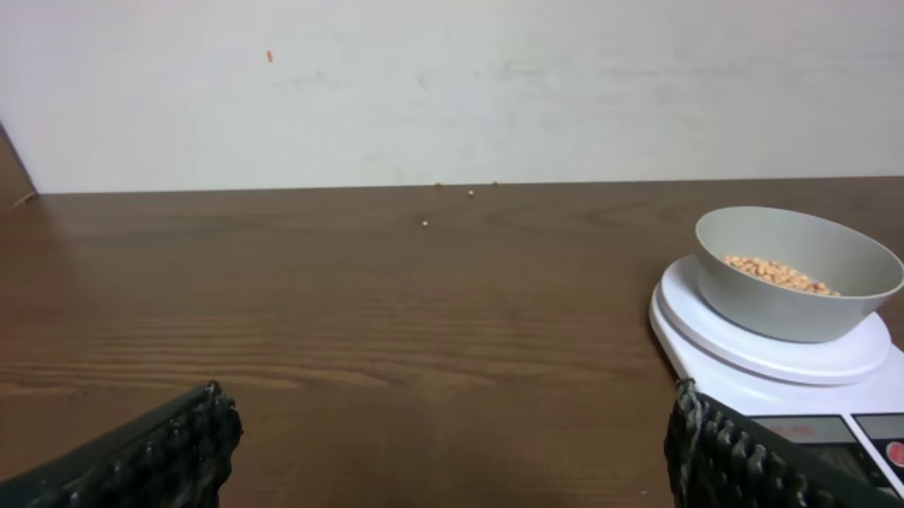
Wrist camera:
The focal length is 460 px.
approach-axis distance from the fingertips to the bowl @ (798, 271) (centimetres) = 23.4
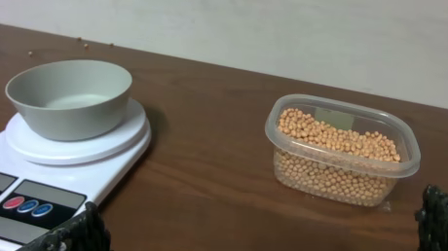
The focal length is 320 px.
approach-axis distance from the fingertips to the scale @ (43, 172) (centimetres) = 18.0
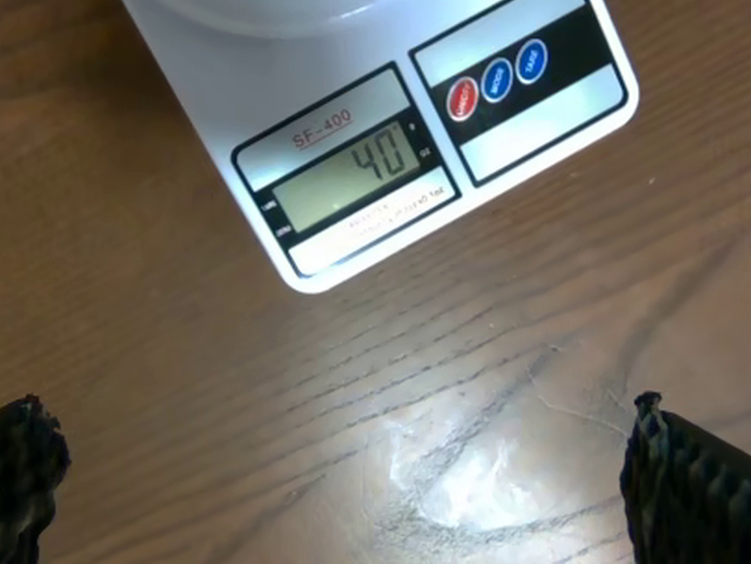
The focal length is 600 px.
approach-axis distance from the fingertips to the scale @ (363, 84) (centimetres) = 14.4
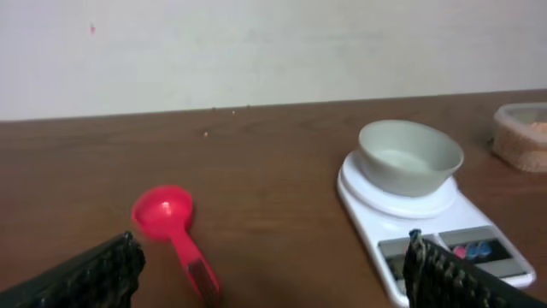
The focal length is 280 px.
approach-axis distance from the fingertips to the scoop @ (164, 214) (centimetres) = 20.0
